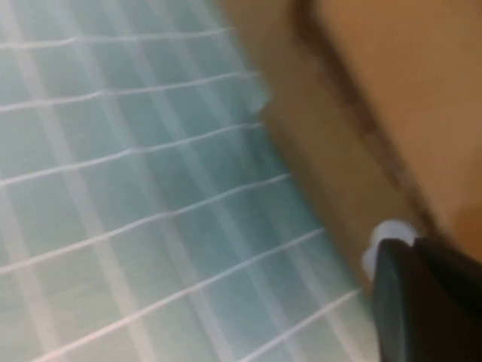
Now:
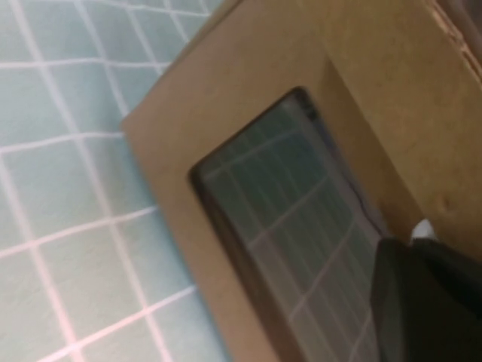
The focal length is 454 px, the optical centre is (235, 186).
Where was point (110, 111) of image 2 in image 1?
[245, 110]
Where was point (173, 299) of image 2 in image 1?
[306, 237]
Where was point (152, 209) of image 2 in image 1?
[283, 176]
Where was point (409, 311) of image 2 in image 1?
on the gripper
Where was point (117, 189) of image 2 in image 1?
[258, 163]
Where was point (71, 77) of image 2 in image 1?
[218, 89]
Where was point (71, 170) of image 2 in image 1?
[227, 152]
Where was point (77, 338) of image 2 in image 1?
[249, 257]
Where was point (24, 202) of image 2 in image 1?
[204, 173]
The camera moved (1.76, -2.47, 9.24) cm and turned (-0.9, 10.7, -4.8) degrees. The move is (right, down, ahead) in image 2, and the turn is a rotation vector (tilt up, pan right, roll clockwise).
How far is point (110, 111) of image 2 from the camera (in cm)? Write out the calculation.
Match in image 1: (245, 110)
Lens distortion: small
Corrected for the turn = (245, 110) rotated by (0.9, -10.7, 4.8) degrees = (166, 99)
Parallax in x = 166 - 110 = 56 px
Pixels from centre = 166 - 235 = -69 px
Depth = (focal length * move right - pixels from centre * move ahead) / parallax = (454 * 1.76 - (-69) * 9.24) / 56 = (799.04 - (-637.56)) / 56 = 1436.6 / 56 = 25.7 cm
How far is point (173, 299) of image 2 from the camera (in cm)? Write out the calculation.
Match in image 1: (306, 237)
Lens distortion: small
Corrected for the turn = (306, 237) rotated by (0.9, -10.7, 4.8) degrees = (217, 231)
Parallax in y = 231 - 299 = -68 px
Pixels from centre = 231 - 186 = 45 px
Depth = (focal length * move down - pixels from centre * move ahead) / parallax = (454 * (-2.47) - 45 * 9.24) / (-68) = (-1121.38 - 415.8) / (-68) = -1537.18 / (-68) = 22.6 cm
